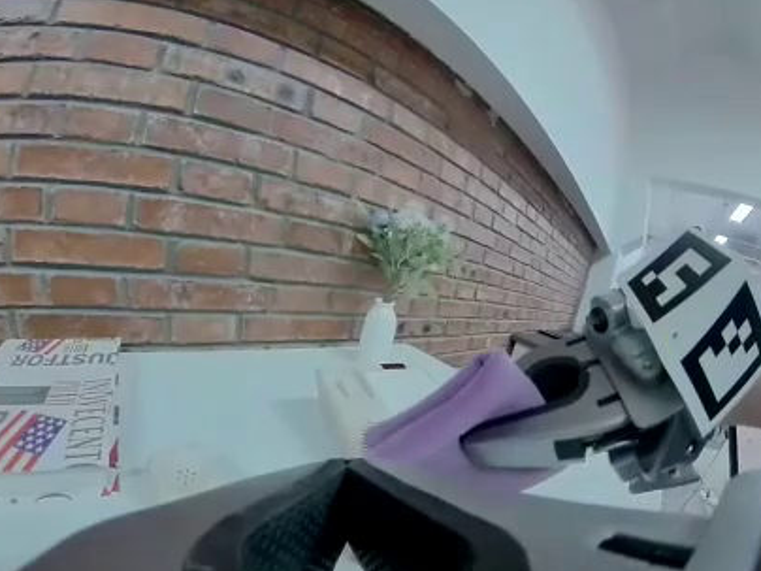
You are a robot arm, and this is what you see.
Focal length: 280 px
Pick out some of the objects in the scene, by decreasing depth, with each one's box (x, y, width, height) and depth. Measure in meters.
1. black chair: [507, 330, 64, 28]; 1.132 m
2. white flower vase: [358, 298, 39, 71]; 0.518 m
3. white tissue box: [316, 366, 127, 92]; 0.293 m

